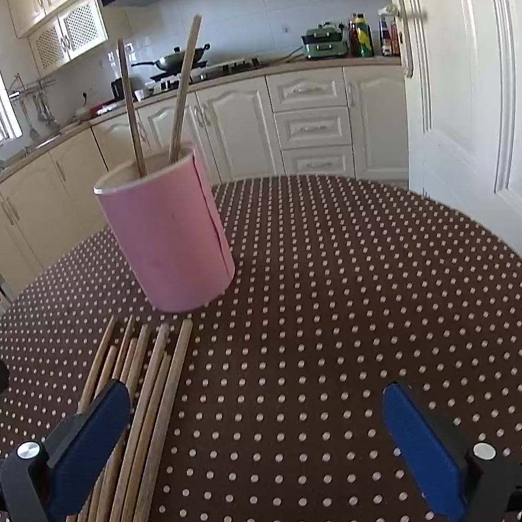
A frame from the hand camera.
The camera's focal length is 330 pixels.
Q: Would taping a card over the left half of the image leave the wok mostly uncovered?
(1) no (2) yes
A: (1)
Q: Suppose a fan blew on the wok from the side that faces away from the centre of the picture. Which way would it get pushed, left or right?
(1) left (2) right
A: (2)
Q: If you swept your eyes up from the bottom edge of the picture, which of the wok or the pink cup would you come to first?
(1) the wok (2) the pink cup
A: (2)
